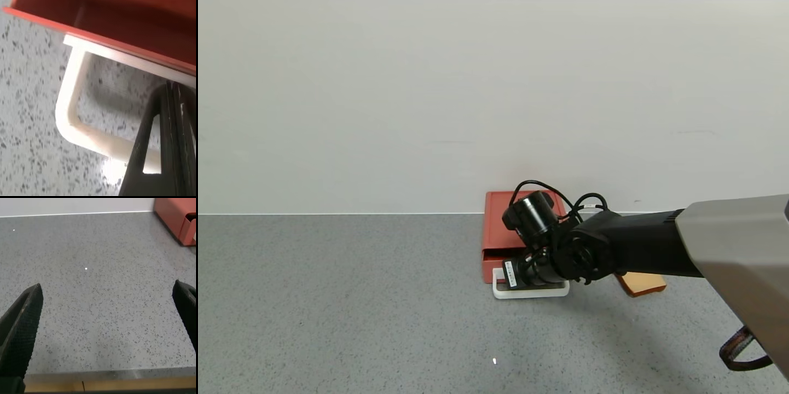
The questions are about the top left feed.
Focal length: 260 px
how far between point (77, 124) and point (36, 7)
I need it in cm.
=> roughly 6.2 cm
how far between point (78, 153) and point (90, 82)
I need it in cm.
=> roughly 5.1 cm
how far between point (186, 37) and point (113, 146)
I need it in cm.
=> roughly 7.5 cm
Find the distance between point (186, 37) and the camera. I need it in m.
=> roughly 0.146 m
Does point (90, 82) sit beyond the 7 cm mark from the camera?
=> yes
